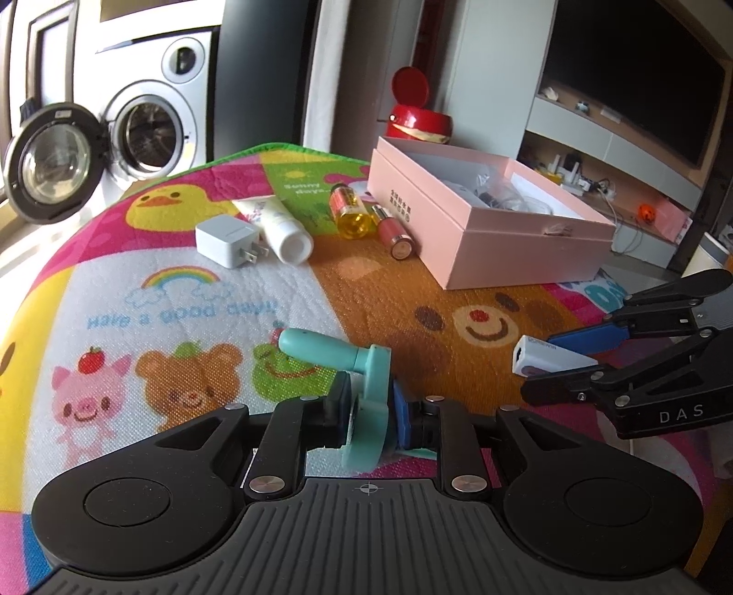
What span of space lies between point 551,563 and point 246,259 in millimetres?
239

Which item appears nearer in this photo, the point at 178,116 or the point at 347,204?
the point at 347,204

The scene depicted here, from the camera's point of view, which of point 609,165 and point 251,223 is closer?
point 251,223

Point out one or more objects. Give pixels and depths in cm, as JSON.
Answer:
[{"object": "pink lip tube", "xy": [394, 234], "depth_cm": 27.1}, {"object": "white plug charger", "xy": [227, 240], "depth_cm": 22.1}, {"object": "washing machine", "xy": [151, 124], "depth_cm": 108.3}, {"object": "yellow bottle", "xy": [351, 213], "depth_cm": 27.6}, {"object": "white tube", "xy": [277, 224], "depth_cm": 23.8}, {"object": "red bin", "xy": [415, 121], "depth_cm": 112.2}]

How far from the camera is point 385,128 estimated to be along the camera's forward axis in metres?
1.33

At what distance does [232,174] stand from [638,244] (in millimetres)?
2576

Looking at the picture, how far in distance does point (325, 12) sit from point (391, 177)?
1.00 metres

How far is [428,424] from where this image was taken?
101 millimetres

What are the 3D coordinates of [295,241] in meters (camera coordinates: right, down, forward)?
(-0.050, -0.042, 0.232)

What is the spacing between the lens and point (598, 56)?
1.19m

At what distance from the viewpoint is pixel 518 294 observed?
26.5cm

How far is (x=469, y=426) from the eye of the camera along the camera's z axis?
8.5 cm

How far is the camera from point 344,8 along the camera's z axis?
0.82 meters

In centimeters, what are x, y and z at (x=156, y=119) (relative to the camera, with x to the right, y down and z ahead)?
(-87.5, -75.4, 107.5)

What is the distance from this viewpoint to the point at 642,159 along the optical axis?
1.50 metres

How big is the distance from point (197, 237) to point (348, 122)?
1284 mm

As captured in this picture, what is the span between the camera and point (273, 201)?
29.3cm

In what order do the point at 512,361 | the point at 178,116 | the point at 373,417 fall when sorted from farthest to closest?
the point at 178,116, the point at 512,361, the point at 373,417
